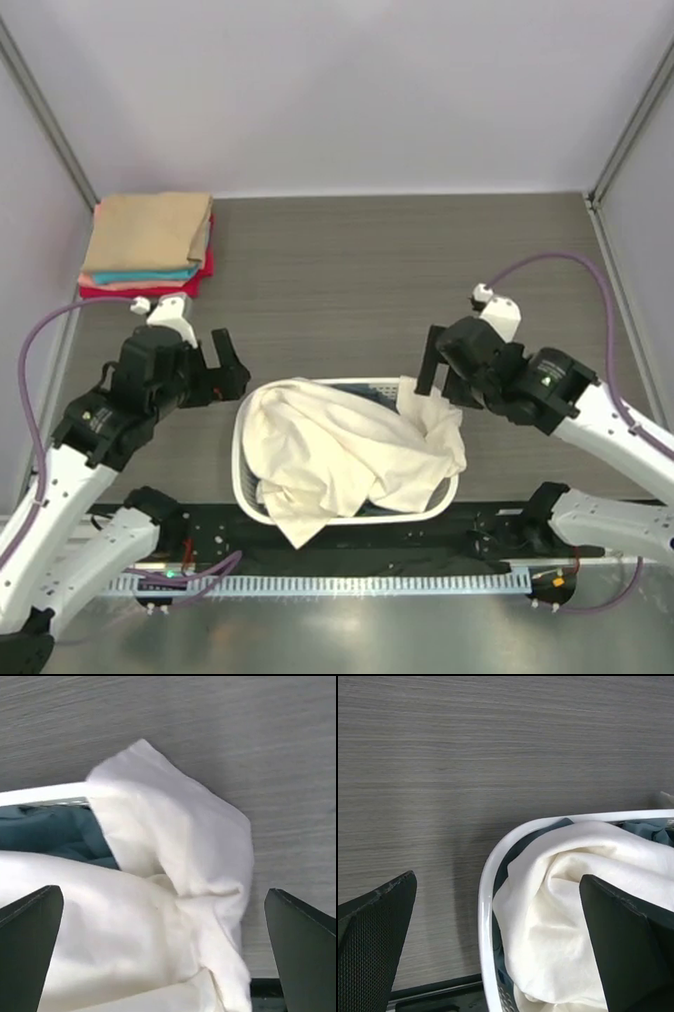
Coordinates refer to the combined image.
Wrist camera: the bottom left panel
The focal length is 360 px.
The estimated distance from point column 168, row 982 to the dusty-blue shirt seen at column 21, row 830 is 6.0 inches.
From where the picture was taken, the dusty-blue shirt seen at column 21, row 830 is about 10.3 inches away.
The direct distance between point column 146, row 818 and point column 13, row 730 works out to 7.3 inches.
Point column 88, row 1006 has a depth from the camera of 8.8 inches.
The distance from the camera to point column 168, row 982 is 9.3 inches.
